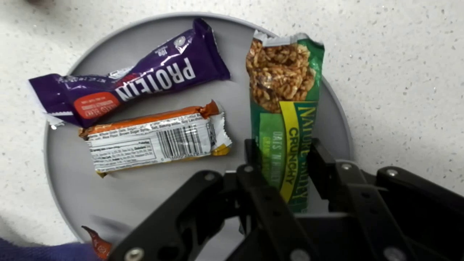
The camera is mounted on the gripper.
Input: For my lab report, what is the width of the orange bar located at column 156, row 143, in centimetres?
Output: Probably around 3.9 cm.
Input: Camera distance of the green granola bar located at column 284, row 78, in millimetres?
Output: The camera is 142 mm from the green granola bar located at column 284, row 78.
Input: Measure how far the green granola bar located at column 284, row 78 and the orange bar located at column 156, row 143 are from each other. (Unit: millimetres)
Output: Looks like 116 mm.
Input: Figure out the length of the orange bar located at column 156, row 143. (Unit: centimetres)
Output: It comes to about 11.1 cm.
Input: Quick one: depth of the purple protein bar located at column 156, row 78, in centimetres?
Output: The purple protein bar located at column 156, row 78 sits about 19.2 cm away.
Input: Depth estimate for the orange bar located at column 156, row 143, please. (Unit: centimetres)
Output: It's 20.7 cm away.
